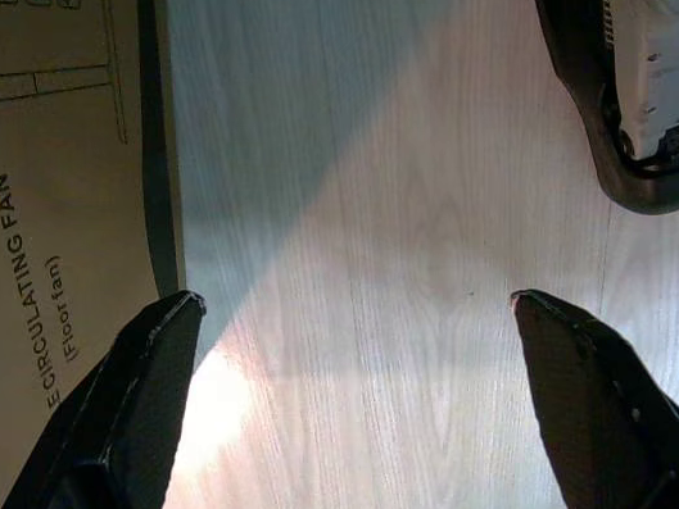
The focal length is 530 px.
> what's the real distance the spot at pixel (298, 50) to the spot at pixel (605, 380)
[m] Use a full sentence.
The straight-line distance between the spot at pixel (298, 50) and the spot at pixel (605, 380) is 0.330 m.
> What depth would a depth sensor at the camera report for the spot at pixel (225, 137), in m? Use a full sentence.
The spot at pixel (225, 137) has a depth from the camera of 0.389 m.
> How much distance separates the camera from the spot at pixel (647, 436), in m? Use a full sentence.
In this image, the depth of the spot at pixel (647, 436) is roughly 0.070 m.
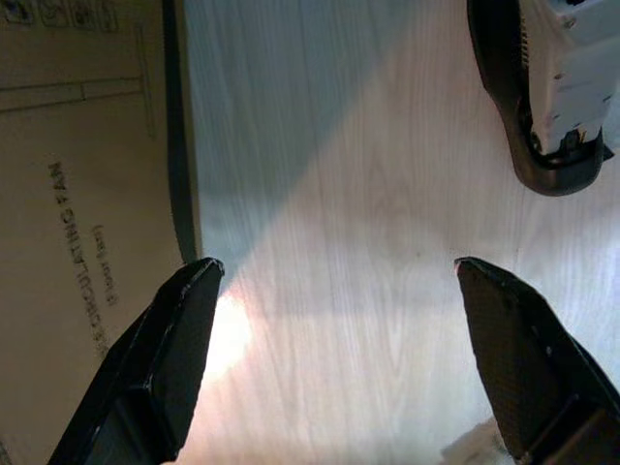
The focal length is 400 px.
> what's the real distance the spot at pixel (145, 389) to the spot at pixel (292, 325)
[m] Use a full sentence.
The straight-line distance between the spot at pixel (145, 389) and the spot at pixel (292, 325) is 0.435 m.
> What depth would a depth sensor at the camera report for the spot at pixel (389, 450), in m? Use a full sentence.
The spot at pixel (389, 450) has a depth from the camera of 0.576 m.
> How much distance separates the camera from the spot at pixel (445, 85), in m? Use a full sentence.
In this image, the depth of the spot at pixel (445, 85) is roughly 0.345 m.
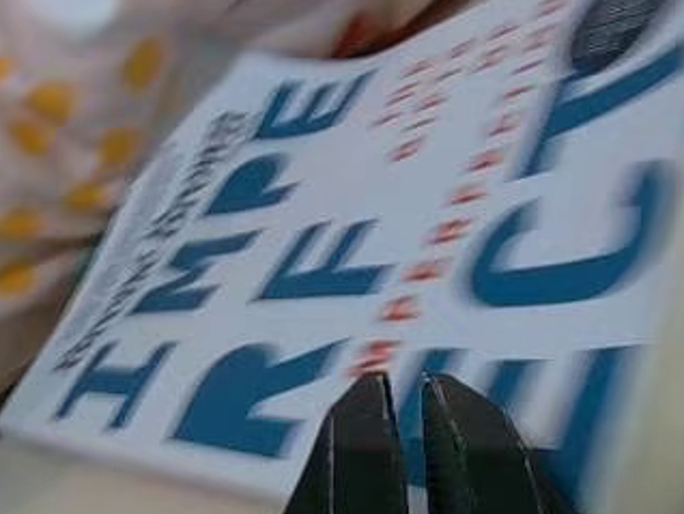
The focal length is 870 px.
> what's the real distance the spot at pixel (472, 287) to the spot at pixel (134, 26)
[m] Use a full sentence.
The straight-line distance between the spot at pixel (472, 287) and the spot at pixel (134, 26) is 0.154 m.
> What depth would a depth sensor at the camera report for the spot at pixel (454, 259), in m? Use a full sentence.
The spot at pixel (454, 259) has a depth from the camera of 0.158 m.
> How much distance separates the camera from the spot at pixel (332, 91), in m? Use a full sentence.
In this image, the depth of the spot at pixel (332, 91) is roughly 0.252 m.
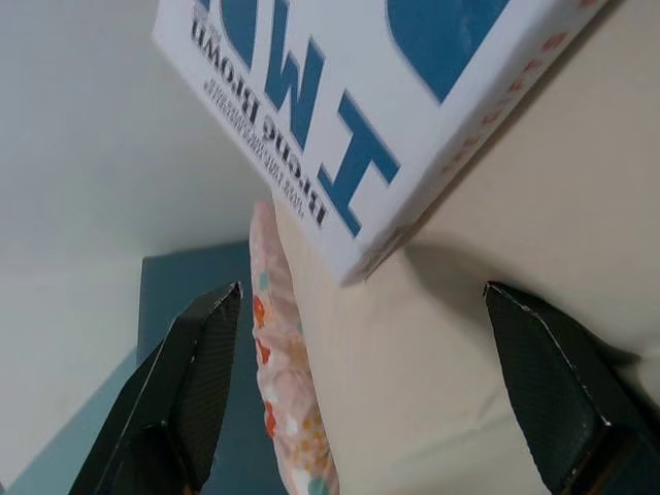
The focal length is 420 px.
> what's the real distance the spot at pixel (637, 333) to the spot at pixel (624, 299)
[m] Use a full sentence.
The straight-line distance between the spot at pixel (637, 333) and the spot at pixel (624, 299) is 0.007 m.
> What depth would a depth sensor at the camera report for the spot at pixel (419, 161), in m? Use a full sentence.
The spot at pixel (419, 161) has a depth from the camera of 0.083 m.
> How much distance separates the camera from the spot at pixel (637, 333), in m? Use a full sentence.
In this image, the depth of the spot at pixel (637, 333) is roughly 0.076 m.
